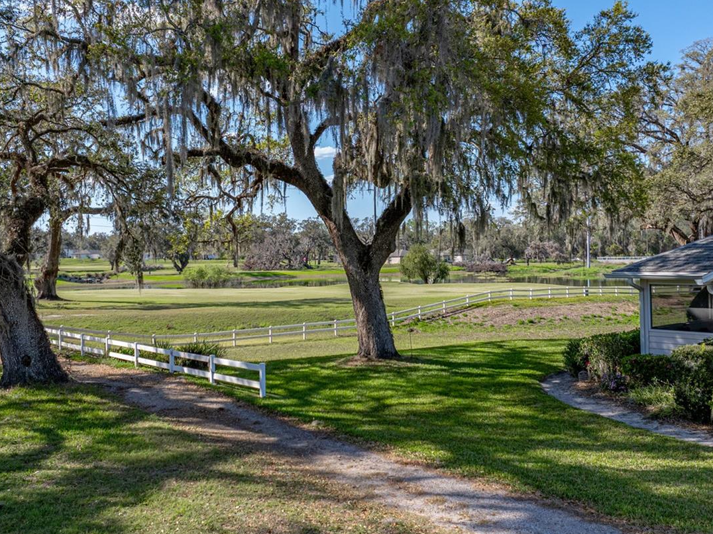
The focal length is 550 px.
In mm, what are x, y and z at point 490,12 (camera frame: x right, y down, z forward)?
(3204, -6141, 13134)

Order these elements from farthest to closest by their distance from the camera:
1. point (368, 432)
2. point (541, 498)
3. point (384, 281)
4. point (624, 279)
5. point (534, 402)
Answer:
point (384, 281), point (624, 279), point (534, 402), point (368, 432), point (541, 498)

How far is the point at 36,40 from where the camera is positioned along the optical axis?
12.0 m

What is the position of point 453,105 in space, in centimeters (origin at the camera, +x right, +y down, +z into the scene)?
(193, -323, 1094)

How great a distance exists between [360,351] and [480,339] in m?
9.58

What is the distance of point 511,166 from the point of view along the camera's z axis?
1260 cm

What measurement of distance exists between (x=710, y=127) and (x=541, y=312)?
1181 cm

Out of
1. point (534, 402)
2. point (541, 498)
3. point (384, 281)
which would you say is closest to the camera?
point (541, 498)

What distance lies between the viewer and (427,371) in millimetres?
14559

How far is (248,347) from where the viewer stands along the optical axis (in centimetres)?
2274

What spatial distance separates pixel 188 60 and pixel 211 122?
82.3 inches

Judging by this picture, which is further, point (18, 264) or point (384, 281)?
point (384, 281)

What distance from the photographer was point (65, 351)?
18.6m

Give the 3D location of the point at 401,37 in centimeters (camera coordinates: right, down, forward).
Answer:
(90, -461, 1088)

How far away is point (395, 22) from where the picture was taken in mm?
10809

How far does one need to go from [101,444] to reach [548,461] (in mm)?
7035

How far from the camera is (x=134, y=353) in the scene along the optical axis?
1625 cm

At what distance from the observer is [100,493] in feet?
22.6

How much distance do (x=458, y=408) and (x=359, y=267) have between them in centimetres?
514

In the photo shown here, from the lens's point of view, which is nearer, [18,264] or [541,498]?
[541,498]

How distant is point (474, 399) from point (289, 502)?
6409mm

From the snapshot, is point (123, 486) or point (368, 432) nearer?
point (123, 486)

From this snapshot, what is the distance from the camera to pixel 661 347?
1396 centimetres
